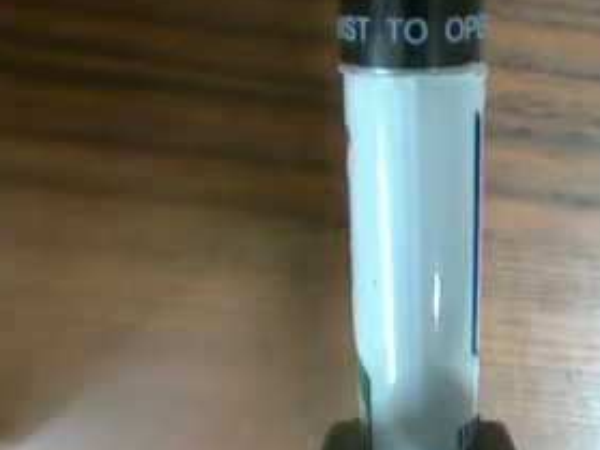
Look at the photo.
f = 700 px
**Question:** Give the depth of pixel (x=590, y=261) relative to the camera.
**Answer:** 11.2cm from the camera.

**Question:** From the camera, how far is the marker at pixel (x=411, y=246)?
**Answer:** It's about 7.7cm away.

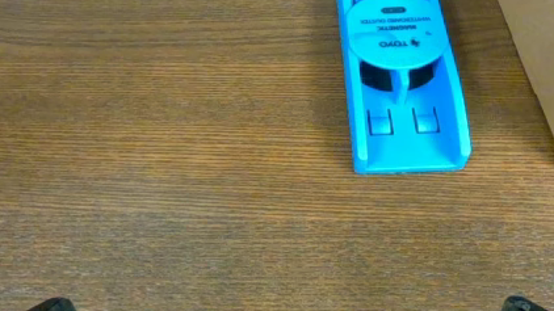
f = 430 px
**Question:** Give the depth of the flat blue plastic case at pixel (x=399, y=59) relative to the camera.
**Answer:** 20.5cm from the camera.

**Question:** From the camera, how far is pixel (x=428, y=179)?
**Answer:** It's about 20.1cm away.

